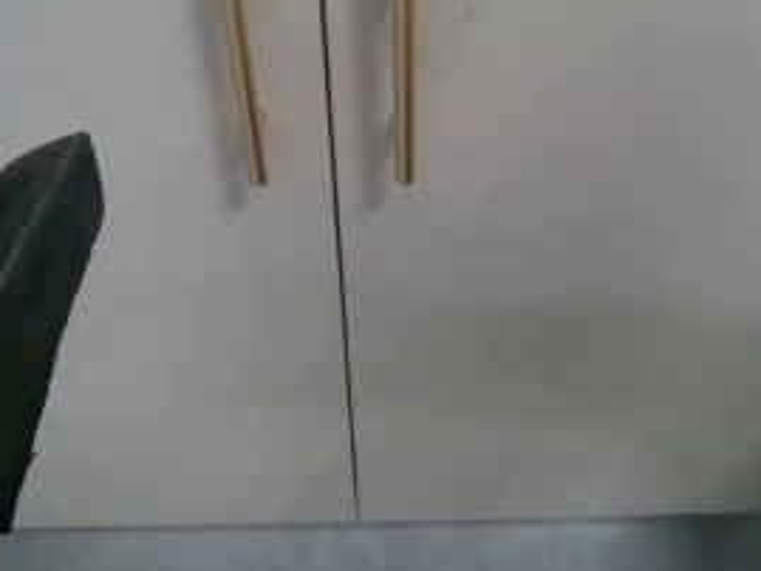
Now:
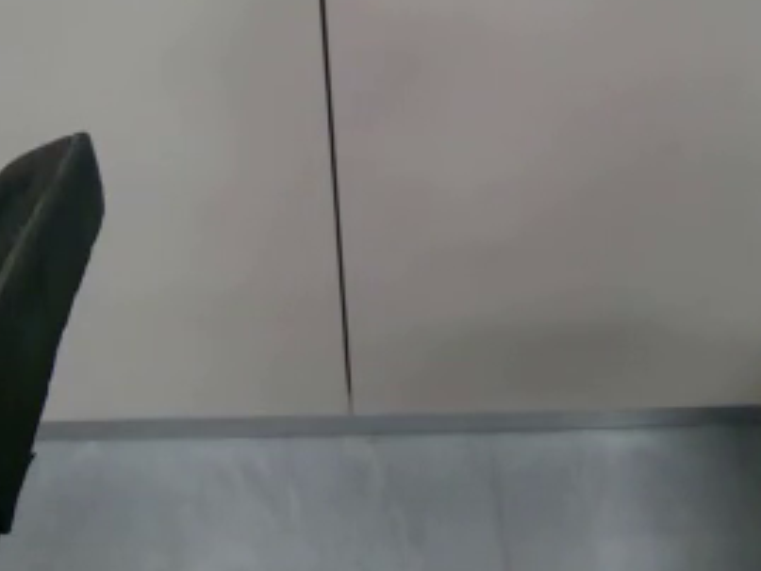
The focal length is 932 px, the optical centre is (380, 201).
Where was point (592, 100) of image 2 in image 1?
[558, 304]
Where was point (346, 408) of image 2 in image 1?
[352, 514]
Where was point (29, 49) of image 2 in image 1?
[103, 277]
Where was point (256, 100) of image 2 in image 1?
[283, 307]
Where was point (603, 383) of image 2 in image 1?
[575, 497]
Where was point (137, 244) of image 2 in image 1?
[181, 404]
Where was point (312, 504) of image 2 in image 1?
out of view
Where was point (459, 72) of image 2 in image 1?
[449, 287]
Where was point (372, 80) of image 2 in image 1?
[377, 293]
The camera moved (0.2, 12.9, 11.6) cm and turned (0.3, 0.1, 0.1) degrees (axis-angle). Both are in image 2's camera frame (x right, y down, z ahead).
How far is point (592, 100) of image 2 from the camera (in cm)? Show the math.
Match in image 1: (558, 304)
Lens distortion: small
Without the rotation = (558, 304) rotated by (-0.3, -0.1, -0.1) degrees = (557, 309)
Parallax in y = 309 - 100 = 209 px
Pixels from centre = 309 - 201 = 108 px
Depth = (focal length * move down - pixels from centre * move ahead) / parallax = (932 * 12.9 - 108 * 11.6) / 209 = (12022.8 - 1252.8) / 209 = 10770 / 209 = 51.5 cm
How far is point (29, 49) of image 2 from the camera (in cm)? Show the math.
Match in image 1: (103, 277)
Lens distortion: small
Without the rotation = (103, 277) rotated by (-0.3, -0.1, -0.1) degrees = (101, 282)
Parallax in y = 282 - 49 = 233 px
Pixels from centre = 282 - 201 = 81 px
Depth = (focal length * move down - pixels from centre * move ahead) / parallax = (932 * 12.9 - 81 * 11.6) / 233 = (12022.8 - 939.6) / 233 = 11083.2 / 233 = 47.6 cm
